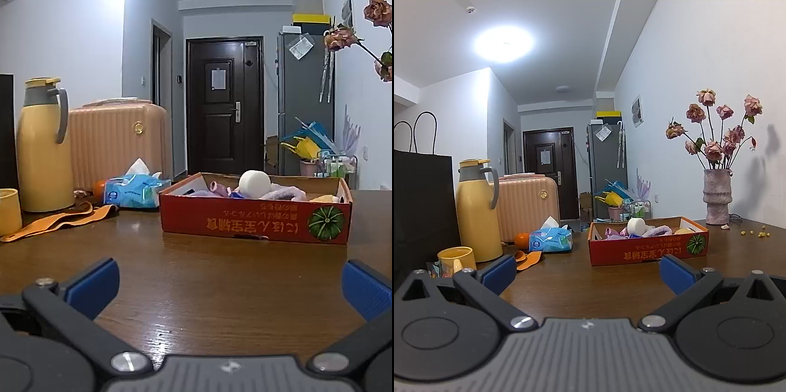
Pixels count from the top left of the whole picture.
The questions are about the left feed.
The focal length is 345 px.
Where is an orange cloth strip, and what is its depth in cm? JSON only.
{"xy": [60, 221], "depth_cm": 64.4}
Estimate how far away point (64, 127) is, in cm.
70.0
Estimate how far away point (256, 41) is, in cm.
490.1
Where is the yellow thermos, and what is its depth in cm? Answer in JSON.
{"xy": [42, 147], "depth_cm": 69.1}
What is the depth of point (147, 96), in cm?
370.4
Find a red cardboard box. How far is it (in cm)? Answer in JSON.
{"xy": [254, 223], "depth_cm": 56.4}
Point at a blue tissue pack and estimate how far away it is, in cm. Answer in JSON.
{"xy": [134, 193], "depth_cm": 74.1}
